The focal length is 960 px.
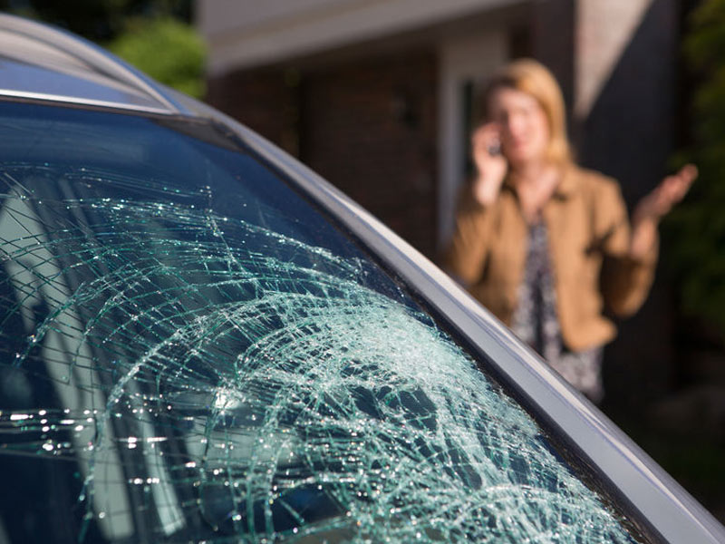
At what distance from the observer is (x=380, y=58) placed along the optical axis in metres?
9.27

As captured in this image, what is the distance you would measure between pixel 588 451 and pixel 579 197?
210 centimetres

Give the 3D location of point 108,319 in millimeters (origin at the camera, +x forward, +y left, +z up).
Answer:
(1077, 285, -53)

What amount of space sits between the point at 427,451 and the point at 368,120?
8606 millimetres

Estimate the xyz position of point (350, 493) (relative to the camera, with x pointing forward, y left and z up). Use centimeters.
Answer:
(99, 1, -23)

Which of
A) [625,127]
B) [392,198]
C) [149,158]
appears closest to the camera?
[149,158]

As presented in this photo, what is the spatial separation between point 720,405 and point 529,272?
300 cm

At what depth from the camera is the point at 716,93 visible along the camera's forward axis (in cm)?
443

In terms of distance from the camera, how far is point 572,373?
10.3ft

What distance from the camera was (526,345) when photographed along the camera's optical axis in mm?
1333

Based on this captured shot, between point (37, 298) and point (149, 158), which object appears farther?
point (149, 158)

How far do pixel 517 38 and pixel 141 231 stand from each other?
272 inches

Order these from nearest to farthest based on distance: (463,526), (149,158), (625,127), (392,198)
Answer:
(463,526) → (149,158) → (625,127) → (392,198)

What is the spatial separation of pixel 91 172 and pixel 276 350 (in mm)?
353

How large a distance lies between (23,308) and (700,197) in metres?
4.49

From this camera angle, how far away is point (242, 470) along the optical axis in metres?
0.98

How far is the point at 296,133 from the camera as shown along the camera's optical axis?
34.2ft

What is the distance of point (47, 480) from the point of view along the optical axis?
0.90 meters

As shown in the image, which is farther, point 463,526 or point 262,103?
point 262,103

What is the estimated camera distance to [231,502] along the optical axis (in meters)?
0.94

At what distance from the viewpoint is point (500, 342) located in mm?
1230

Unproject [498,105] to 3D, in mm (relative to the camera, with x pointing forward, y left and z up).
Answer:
(3145, -446, 544)

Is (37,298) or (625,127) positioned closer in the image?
(37,298)
